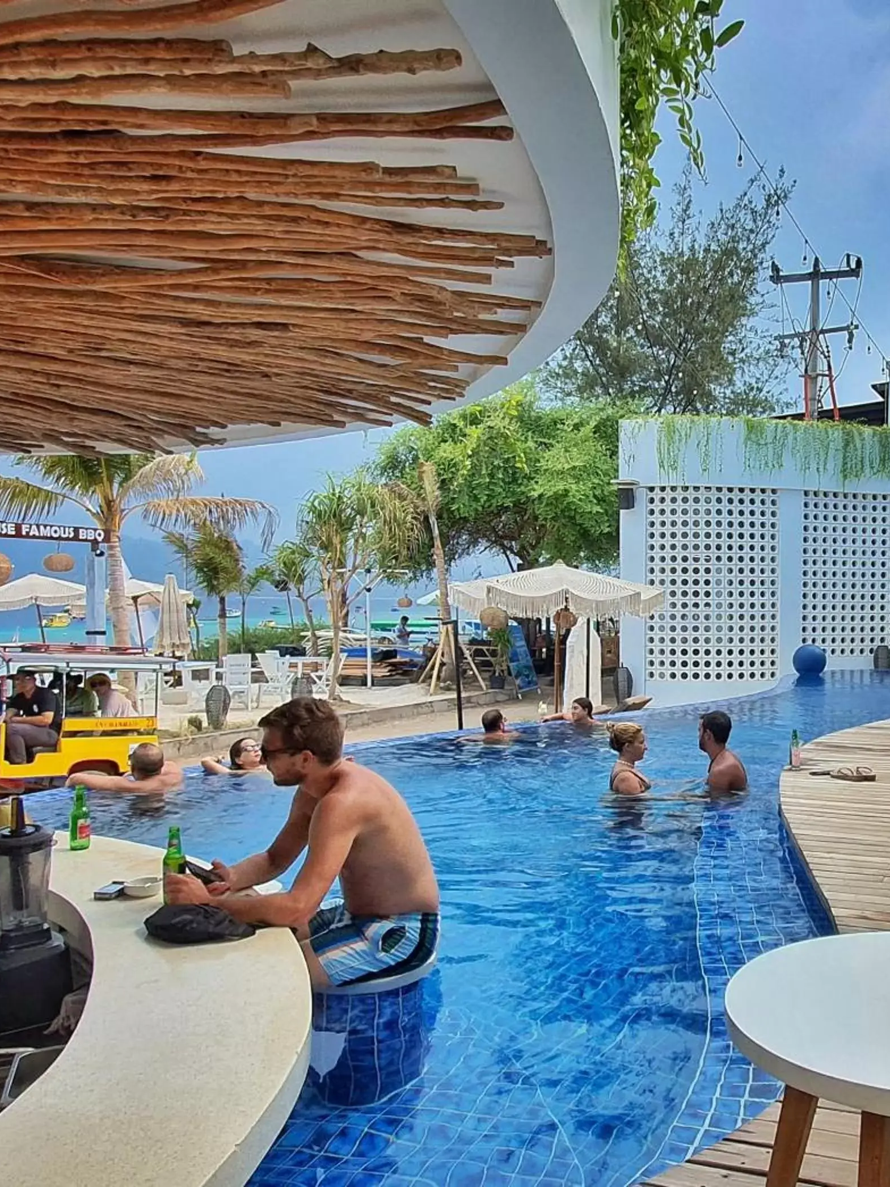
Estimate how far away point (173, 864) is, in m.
3.08
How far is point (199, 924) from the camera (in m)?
2.50
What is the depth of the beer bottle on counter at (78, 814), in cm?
363.7
